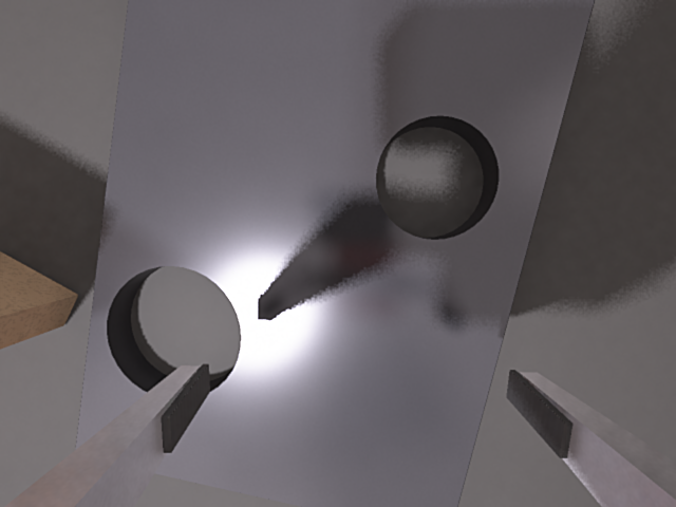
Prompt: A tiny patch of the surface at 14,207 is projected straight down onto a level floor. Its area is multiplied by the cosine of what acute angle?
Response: about 0°

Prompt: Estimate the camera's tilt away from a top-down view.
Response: about 7°

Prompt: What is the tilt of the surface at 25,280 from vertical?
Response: about 0°

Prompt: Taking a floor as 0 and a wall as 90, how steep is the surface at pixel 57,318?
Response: about 90°

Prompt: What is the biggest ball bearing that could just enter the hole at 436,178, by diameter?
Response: about 1.7 in

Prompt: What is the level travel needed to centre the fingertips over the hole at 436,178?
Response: about 2.5 in

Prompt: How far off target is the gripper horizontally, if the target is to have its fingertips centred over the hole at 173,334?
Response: about 2.7 in

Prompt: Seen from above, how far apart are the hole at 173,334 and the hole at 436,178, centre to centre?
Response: about 4.4 in

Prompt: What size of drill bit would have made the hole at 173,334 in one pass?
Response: about 2.1 in

